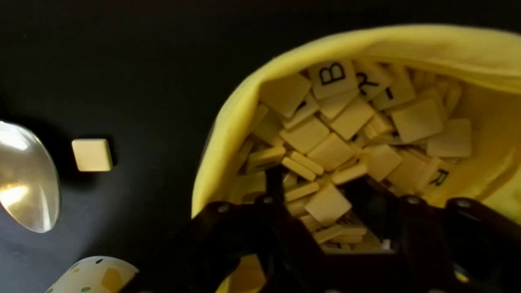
**Question:** is the tile @ column 91, row 149 over 4 cm wide
(yes/no)
**Answer:** no

